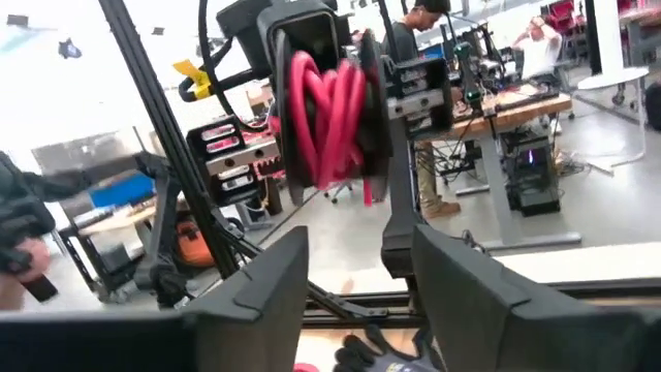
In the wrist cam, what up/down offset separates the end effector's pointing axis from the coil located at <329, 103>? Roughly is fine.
Up by 40 millimetres.
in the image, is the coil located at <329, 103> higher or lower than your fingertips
Higher.
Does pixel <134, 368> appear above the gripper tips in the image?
No.
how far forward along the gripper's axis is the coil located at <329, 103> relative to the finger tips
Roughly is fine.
28 millimetres.
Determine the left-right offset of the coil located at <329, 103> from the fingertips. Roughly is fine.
Left by 10 millimetres.
